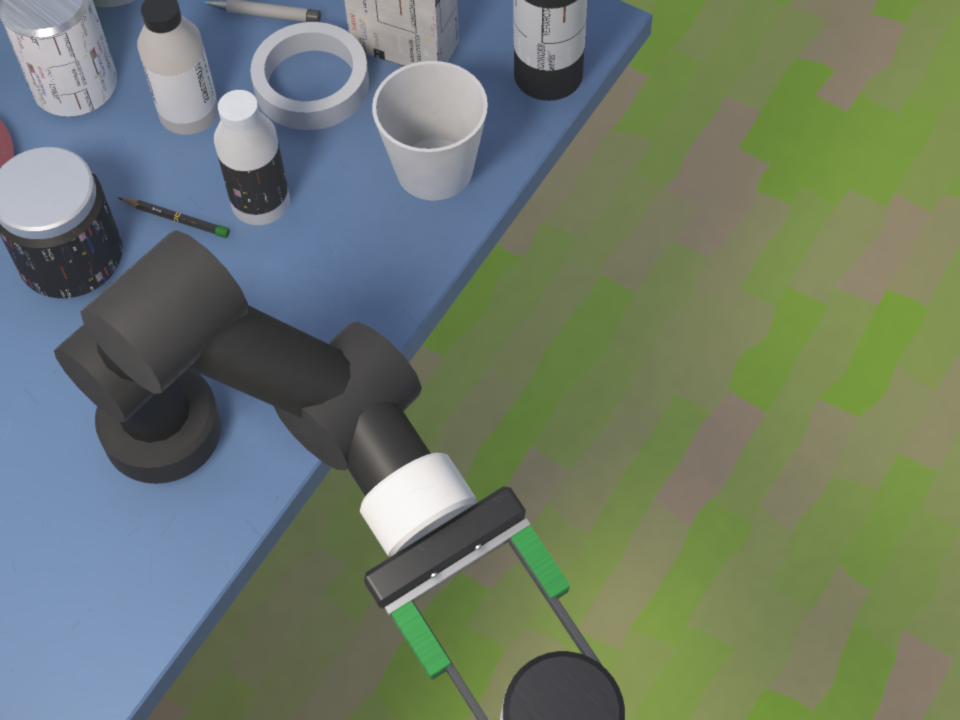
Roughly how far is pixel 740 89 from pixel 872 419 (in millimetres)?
539

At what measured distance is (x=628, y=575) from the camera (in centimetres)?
190.2

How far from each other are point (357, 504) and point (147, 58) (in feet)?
2.600

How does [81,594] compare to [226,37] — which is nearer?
[81,594]

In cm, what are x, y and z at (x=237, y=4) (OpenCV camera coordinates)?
(-21.5, -31.5, 142.4)

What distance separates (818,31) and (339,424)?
1.483 metres

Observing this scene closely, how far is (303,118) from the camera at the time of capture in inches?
53.30

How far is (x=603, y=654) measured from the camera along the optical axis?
6.083 ft

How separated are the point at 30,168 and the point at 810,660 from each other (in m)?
1.069

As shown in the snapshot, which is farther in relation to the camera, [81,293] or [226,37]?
[226,37]

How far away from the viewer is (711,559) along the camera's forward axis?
1.910 meters

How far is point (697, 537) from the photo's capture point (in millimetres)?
1924

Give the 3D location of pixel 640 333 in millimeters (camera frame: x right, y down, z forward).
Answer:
(206, -34, 2066)

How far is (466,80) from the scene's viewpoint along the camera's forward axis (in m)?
1.291

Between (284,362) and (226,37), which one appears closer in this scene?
(284,362)

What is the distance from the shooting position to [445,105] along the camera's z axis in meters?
1.325

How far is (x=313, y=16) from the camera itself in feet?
4.648

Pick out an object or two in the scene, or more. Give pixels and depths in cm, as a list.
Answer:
- jar [57,223]: 120.6 cm
- bottle [176,68]: 129.5 cm
